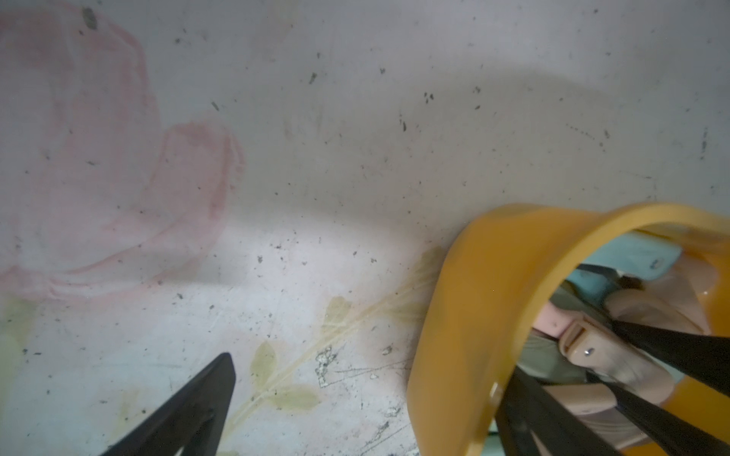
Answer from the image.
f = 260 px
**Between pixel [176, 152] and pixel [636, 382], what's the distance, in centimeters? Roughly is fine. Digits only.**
26

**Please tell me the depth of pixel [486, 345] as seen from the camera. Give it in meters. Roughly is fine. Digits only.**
0.08

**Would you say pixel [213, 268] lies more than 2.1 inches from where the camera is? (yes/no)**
yes

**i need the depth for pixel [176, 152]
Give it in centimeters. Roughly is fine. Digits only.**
10

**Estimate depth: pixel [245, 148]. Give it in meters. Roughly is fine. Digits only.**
0.11

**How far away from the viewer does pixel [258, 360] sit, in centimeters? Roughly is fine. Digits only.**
13

